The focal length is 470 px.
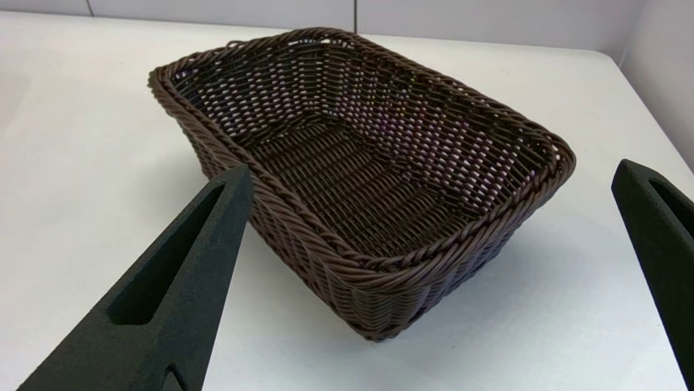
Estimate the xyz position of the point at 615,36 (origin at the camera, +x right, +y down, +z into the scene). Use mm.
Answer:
(380, -225, 633)

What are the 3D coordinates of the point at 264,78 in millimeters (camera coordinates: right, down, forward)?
(-74, -106, 434)

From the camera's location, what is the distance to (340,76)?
45.7cm

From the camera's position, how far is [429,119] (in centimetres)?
37.7

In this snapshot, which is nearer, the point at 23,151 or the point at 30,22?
the point at 23,151

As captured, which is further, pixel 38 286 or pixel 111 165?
pixel 111 165

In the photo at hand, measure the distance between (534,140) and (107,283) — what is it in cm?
30.1

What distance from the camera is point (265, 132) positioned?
44.8 cm

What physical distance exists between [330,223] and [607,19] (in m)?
0.527

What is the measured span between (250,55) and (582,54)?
0.469m

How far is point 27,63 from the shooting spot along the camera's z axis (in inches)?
23.82

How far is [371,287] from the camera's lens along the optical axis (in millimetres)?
213

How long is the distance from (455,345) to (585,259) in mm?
128

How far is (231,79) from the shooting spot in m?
0.410

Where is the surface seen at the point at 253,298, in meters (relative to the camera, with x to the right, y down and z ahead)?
(-0.060, 0.067, 0.313)

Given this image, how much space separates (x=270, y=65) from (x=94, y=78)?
0.262m

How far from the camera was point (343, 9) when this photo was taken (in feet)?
2.188

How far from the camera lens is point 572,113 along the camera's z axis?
0.500 m

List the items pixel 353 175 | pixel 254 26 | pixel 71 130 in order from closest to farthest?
pixel 353 175 < pixel 71 130 < pixel 254 26

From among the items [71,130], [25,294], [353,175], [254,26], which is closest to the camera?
[25,294]

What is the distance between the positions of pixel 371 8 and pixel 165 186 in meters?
0.404

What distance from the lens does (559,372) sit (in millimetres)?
262

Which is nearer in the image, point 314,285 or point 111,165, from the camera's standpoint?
point 314,285
